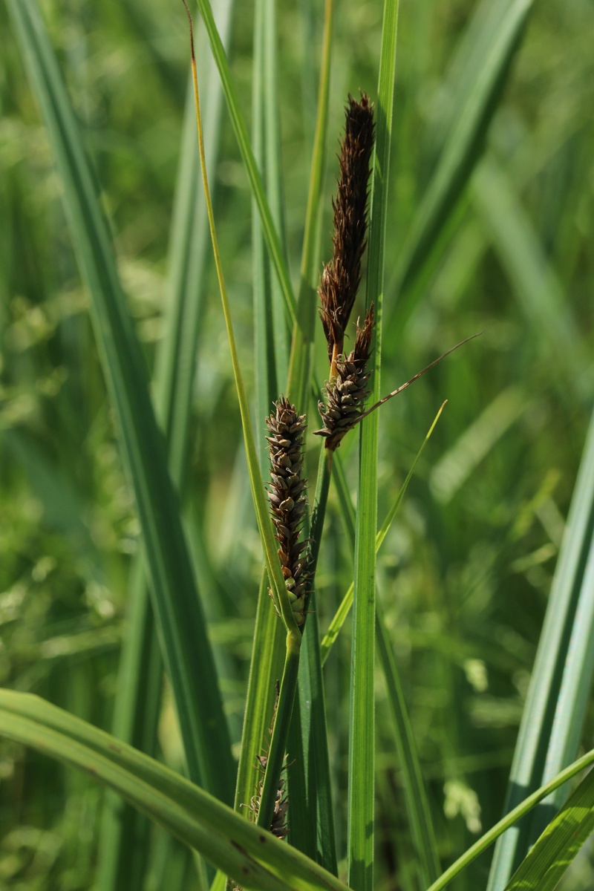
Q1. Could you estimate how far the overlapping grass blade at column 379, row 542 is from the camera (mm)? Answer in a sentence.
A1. Measured from the camera, the overlapping grass blade at column 379, row 542 is 197mm away.

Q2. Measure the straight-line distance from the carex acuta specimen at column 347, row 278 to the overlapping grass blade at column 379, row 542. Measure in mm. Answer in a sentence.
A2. From the carex acuta specimen at column 347, row 278 to the overlapping grass blade at column 379, row 542 it is 48mm.

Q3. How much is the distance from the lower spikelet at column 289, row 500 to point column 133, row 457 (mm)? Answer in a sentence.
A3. The lower spikelet at column 289, row 500 and point column 133, row 457 sit about 78mm from each other.

